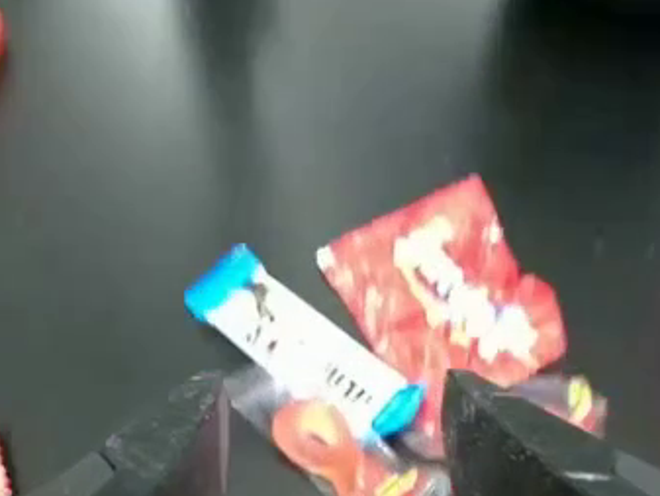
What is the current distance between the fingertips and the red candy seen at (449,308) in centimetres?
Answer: 13.4
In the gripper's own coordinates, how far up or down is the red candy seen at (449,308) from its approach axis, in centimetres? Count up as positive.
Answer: -3.0
